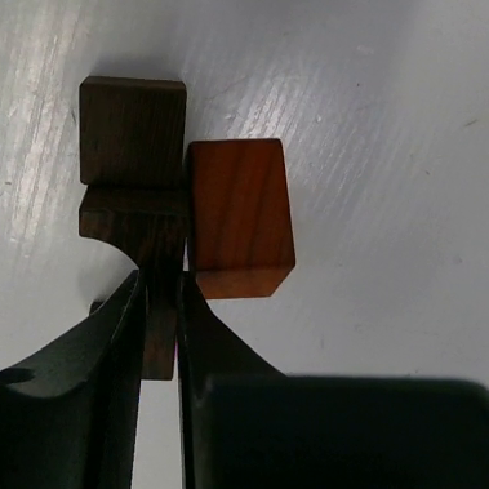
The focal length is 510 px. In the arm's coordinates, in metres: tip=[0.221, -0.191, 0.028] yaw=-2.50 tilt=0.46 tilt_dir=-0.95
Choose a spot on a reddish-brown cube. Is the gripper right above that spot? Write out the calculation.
Reddish-brown cube: pixel (239, 212)
Where the gripper would land: (159, 280)
Gap right in the image: about 0.024 m
Gap up in the image: about 0.018 m
Image right, in the arm's axes = (cos(yaw), sin(yaw)) = (cos(-2.50), sin(-2.50)) = (-0.801, -0.598)
Image up, in the arm's axes = (-sin(yaw), cos(yaw)) = (0.598, -0.801)
Move = gap right * image right + gap up * image up = 0.024 * (-0.801, -0.598) + 0.018 * (0.598, -0.801) = (-0.008, -0.029) m
New position = tip + move = (0.221, -0.191) + (-0.008, -0.029) = (0.213, -0.220) m
Distance to move = sqrt((-0.008)^2 + (-0.029)^2) = 0.030 m
Lined up (within 0.02 m)? 0.030 >= 0.02, so no
